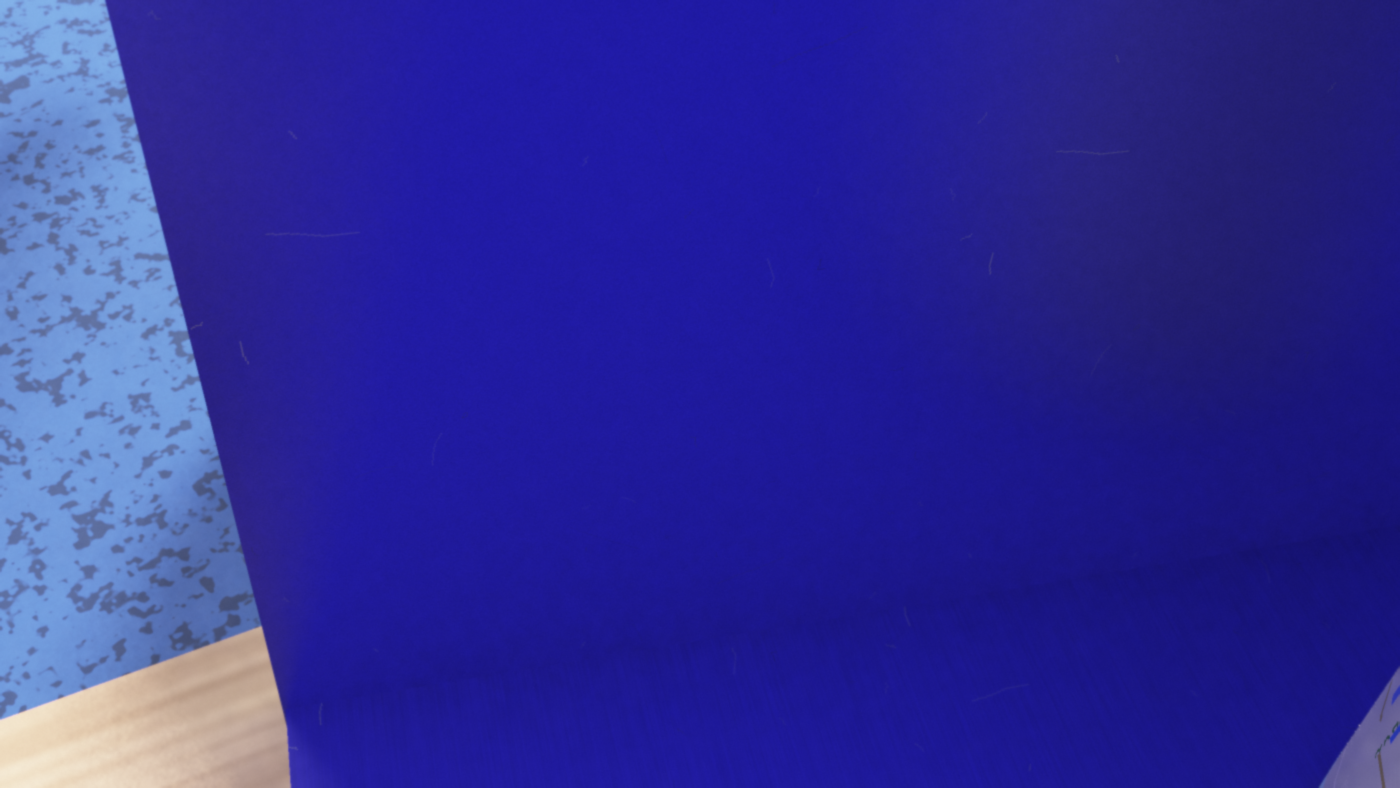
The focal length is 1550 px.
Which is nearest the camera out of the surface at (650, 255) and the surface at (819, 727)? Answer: The surface at (650, 255).
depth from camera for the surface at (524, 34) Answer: About 0.163 meters.
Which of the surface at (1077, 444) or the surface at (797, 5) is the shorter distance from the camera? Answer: The surface at (797, 5).
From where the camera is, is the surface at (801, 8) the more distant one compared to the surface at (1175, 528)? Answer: No.
